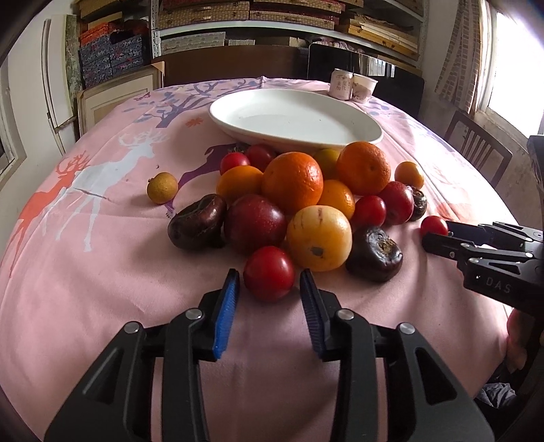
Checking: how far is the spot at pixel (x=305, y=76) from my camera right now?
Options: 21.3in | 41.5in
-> 41.5in
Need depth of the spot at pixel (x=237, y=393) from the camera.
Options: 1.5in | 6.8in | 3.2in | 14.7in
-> 3.2in
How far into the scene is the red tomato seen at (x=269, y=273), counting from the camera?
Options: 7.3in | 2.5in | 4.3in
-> 4.3in
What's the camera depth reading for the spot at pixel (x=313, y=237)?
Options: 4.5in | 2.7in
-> 4.5in
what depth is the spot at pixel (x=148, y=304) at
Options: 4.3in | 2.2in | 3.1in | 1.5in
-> 4.3in
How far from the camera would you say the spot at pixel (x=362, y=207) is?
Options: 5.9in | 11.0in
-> 5.9in
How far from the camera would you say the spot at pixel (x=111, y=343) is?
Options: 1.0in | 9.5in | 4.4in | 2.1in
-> 2.1in
